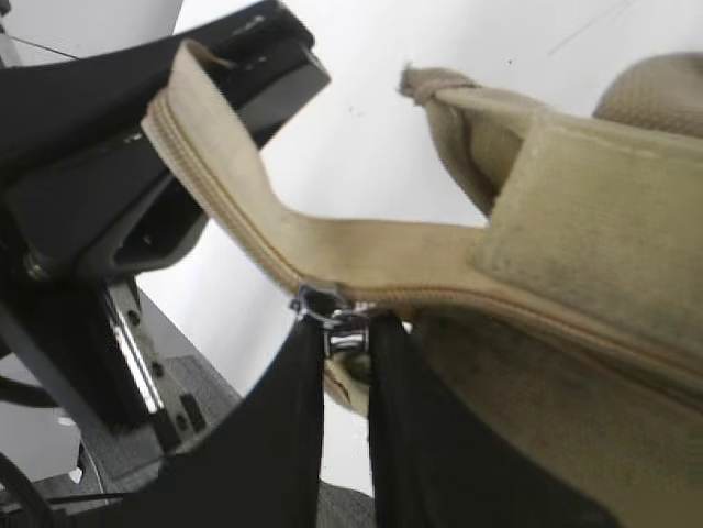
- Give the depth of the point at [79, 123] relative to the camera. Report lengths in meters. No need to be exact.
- 0.12 m
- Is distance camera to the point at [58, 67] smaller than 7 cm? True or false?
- False
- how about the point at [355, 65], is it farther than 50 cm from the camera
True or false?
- False
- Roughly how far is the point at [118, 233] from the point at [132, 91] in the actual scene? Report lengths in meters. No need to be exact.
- 0.03 m
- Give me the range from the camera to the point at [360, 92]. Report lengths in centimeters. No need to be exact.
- 38 cm
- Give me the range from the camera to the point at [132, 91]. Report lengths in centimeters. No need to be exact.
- 12 cm
